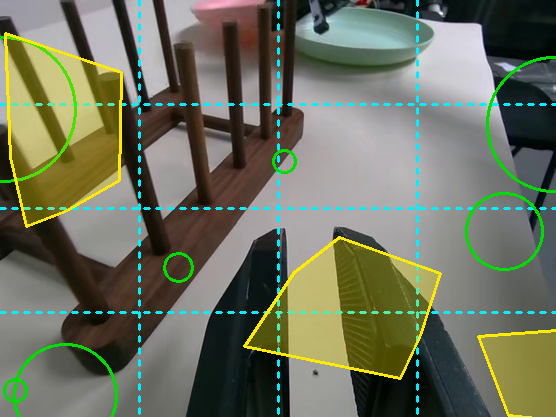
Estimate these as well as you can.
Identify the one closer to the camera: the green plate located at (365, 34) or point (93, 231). point (93, 231)
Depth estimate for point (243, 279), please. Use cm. about 7.4 cm
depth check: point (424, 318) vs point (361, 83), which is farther point (361, 83)
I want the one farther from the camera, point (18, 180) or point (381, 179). point (381, 179)
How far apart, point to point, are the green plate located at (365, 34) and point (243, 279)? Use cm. about 50.8 cm
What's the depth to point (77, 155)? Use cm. about 21.6 cm
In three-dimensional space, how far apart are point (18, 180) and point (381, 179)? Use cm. about 20.1 cm
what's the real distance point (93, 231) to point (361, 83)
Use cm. about 29.2 cm
